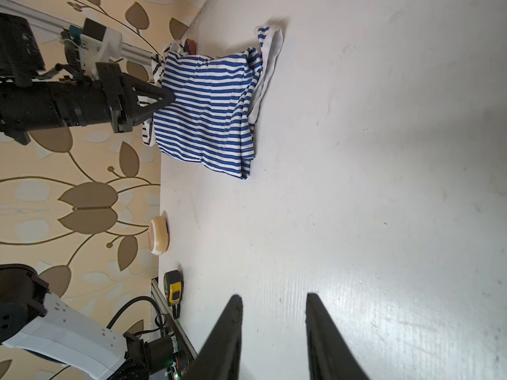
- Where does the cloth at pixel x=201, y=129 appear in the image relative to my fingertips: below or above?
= above
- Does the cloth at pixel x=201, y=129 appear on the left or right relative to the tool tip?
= left
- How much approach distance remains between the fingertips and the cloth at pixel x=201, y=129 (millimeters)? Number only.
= 298
